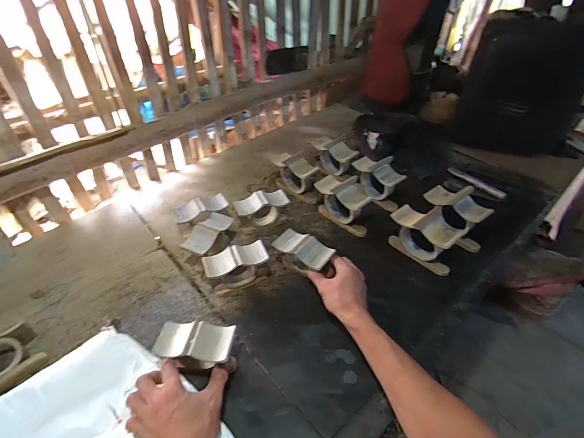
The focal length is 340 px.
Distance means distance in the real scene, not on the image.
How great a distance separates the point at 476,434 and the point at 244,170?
0.77 meters

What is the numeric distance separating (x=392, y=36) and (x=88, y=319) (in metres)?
1.12

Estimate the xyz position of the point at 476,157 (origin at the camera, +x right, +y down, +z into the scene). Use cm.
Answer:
(52.0, -17.3, 93.7)

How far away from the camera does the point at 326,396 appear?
0.48m

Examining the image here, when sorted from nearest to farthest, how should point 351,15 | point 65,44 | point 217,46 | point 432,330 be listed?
point 432,330 → point 65,44 → point 217,46 → point 351,15

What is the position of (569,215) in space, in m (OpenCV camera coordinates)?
(1.012, -0.012, 1.213)

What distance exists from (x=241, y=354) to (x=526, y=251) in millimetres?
1134

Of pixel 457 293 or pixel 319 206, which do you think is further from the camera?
pixel 319 206

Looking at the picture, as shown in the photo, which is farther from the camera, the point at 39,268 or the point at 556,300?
the point at 556,300

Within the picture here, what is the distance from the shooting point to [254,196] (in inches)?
29.01

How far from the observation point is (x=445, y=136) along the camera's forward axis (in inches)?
38.73

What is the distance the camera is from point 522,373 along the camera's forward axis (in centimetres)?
106.9

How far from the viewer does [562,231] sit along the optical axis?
1284mm

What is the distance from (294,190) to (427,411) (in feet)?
1.88

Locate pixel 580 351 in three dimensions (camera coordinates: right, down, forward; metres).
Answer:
(0.969, 0.443, 1.114)

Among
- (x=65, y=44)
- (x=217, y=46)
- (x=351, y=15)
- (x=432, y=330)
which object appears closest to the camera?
(x=432, y=330)

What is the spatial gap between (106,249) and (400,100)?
99.3cm

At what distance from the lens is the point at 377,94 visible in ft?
3.92

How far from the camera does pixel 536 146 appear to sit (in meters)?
0.95

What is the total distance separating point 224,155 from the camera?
1.02 meters

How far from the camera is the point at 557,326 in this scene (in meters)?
1.18

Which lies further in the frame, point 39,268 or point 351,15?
point 351,15

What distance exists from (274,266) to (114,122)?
0.51m
